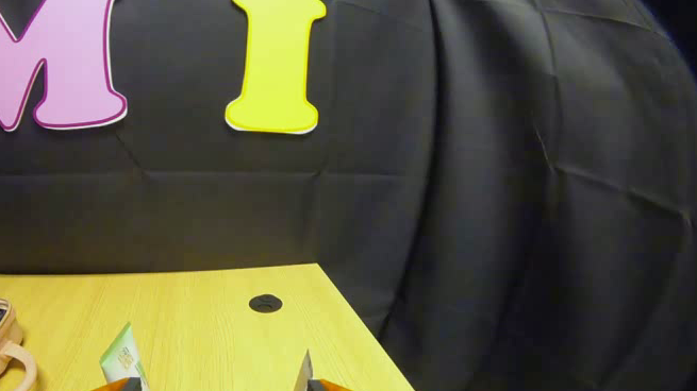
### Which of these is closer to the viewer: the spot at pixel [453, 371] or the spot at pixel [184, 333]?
spot at pixel [184, 333]

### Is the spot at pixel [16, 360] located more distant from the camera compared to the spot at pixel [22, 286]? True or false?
False.

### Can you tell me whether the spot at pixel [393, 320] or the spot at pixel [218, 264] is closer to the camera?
spot at pixel [218, 264]

